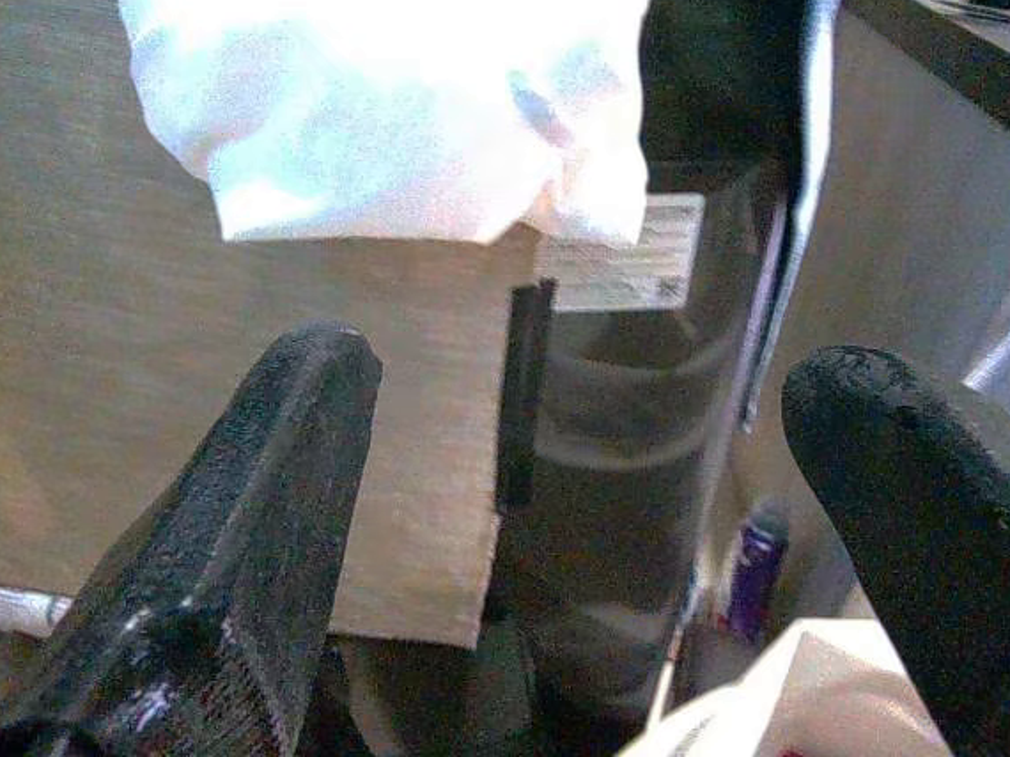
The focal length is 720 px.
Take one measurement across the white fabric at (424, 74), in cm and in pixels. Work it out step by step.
Real size: about 15.0 cm
Edges: (133, 74), (637, 74)
Size in the image = 637 - 133 = 504 px
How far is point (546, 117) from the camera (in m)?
0.201
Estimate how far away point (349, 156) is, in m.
0.194
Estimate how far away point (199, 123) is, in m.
0.201
